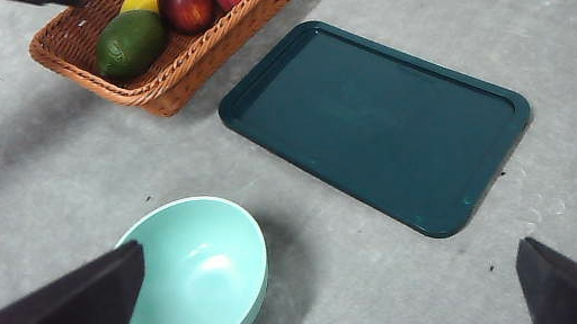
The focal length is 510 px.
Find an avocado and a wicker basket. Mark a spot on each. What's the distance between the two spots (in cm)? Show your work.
Avocado: at (132, 39), depth: about 51.5 cm
Wicker basket: at (64, 45), depth: about 54.3 cm
Gap in the image plane: about 8.2 cm
Depth gap = 54.3 - 51.5 = 2.8 cm
Total distance = sqrt(gap in the image plane^2 + depth gap^2) = sqrt(8.2^2 + 2.8^2) = 8.7 cm
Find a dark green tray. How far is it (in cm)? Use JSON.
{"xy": [413, 135], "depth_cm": 45.7}
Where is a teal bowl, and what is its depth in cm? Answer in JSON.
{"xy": [202, 293], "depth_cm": 39.4}
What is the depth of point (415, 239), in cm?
40.1
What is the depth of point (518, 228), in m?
0.393
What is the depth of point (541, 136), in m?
0.441
